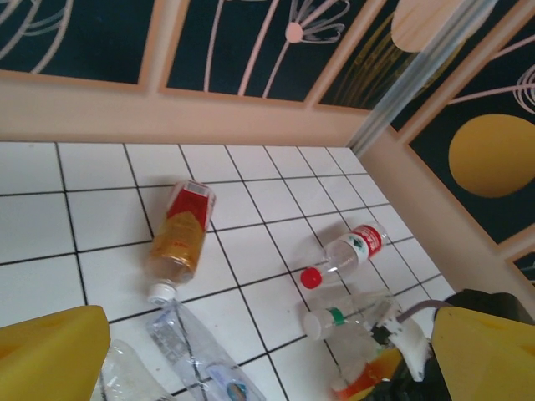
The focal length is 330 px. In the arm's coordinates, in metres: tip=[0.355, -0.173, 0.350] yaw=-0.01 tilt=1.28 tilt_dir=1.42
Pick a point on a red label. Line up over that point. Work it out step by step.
Red label: at (194, 203)
Going straight down, the gripper lands: below the image
Gap right in the image ≈ 0.010 m
Gap up in the image ≈ 0.288 m
Image right, in the arm's axes = (cos(yaw), sin(yaw)) = (cos(-0.01), sin(-0.01)) = (1.000, -0.010)
Image up, in the arm's axes = (-sin(yaw), cos(yaw)) = (0.010, 1.000)
Move = gap right · image right + gap up · image up = 0.010 · (1.000, -0.010) + 0.288 · (0.010, 1.000) = (0.013, 0.288) m
Goal = tip + move = (0.355, -0.173) + (0.013, 0.288) = (0.368, 0.115) m
Length of the move = √(0.013² + 0.288²) = 0.288 m
Lined up before moving (within 0.02 m)? 0.288 ≥ 0.02, so no
